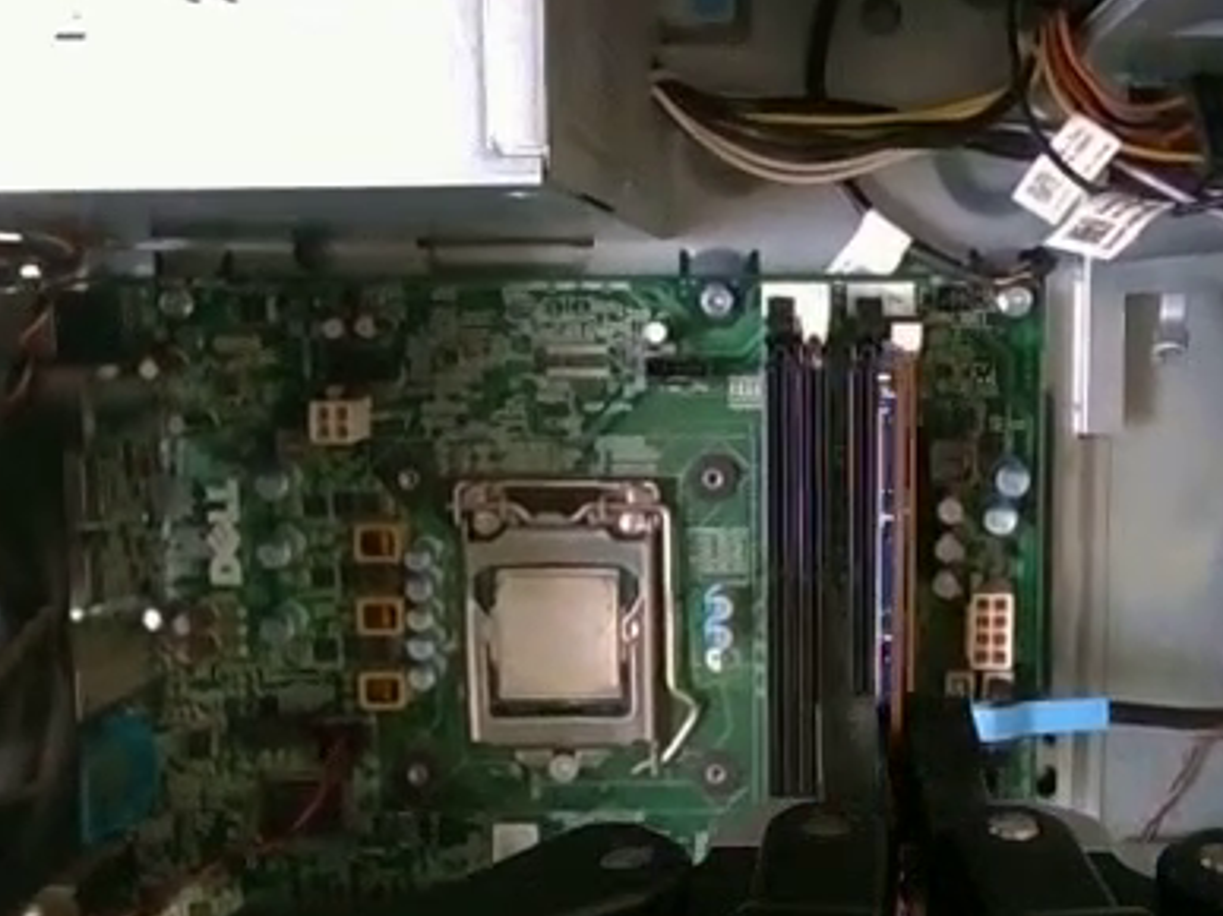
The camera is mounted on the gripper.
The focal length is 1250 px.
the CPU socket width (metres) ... 0.05
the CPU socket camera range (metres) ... 0.31
